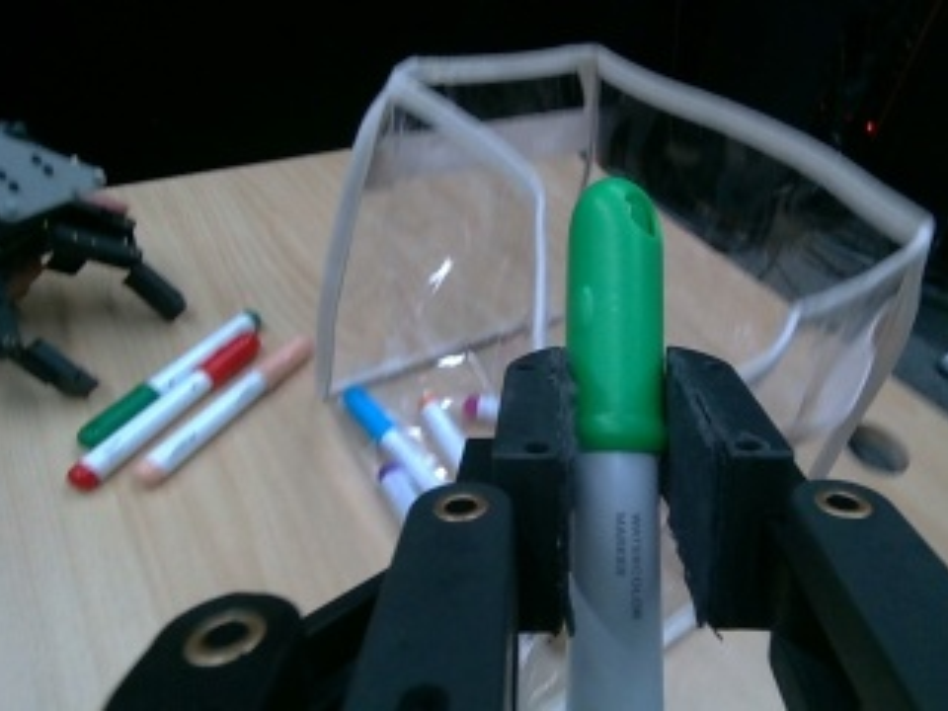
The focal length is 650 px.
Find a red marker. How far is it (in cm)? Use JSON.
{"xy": [102, 460], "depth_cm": 34.3}
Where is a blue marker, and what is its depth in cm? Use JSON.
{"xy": [398, 445], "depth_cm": 37.8}
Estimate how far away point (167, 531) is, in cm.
33.4
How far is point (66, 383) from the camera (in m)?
0.37
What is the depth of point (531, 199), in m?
0.26
